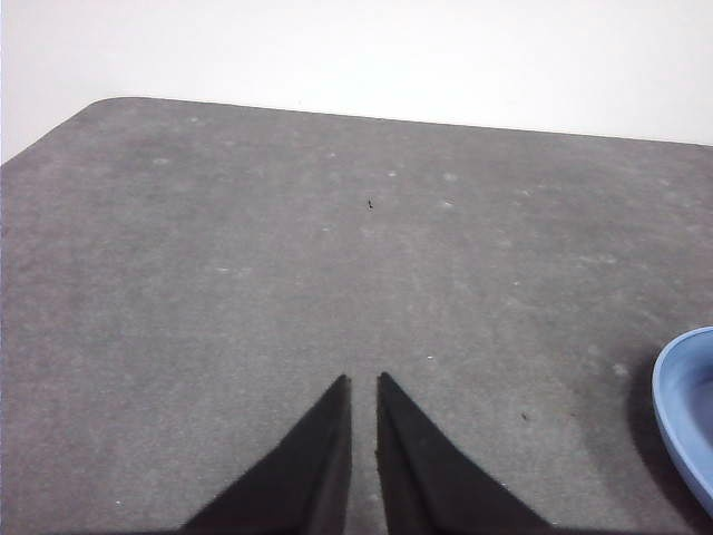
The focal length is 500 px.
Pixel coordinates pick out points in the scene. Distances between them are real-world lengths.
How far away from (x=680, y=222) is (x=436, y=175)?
252 millimetres

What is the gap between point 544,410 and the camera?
0.931ft

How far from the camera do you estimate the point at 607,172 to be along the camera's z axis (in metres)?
0.623

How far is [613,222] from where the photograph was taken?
0.503 meters

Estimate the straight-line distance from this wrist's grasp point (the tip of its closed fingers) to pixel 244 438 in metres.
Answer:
0.149

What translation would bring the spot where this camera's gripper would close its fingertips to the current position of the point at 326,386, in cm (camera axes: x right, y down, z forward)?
(-2.2, 3.6, 15.9)

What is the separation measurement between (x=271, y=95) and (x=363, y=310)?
45.4 centimetres

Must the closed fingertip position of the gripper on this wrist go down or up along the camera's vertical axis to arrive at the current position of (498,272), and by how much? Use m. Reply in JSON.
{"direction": "up", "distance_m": 0.026}

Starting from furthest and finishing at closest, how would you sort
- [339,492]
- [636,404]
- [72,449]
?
[636,404] → [72,449] → [339,492]

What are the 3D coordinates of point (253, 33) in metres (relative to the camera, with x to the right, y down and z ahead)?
(-0.142, -0.299, 0.648)

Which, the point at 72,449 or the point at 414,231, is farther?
the point at 414,231

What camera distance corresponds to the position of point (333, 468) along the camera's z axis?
0.090 m

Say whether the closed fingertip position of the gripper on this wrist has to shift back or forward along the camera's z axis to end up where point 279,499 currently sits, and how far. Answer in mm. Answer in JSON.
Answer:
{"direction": "back", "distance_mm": 51}

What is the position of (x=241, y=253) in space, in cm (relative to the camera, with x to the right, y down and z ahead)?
(-9.5, -1.1, 38.8)

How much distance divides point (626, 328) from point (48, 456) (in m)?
0.353

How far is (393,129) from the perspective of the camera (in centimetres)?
68.1

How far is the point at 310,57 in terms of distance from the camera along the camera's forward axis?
0.667 meters

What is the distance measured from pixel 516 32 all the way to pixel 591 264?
38.7 centimetres

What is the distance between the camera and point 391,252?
1.354ft

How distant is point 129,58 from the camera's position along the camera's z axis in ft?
2.148

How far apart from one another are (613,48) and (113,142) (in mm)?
639

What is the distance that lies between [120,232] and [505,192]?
37.3 cm

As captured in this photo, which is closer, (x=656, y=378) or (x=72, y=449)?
(x=72, y=449)

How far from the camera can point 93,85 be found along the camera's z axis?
0.669 metres

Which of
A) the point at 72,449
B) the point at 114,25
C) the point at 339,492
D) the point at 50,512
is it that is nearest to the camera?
the point at 339,492

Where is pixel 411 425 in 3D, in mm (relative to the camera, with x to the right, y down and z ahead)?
(9, 29, 94)

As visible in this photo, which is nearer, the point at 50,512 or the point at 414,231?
the point at 50,512
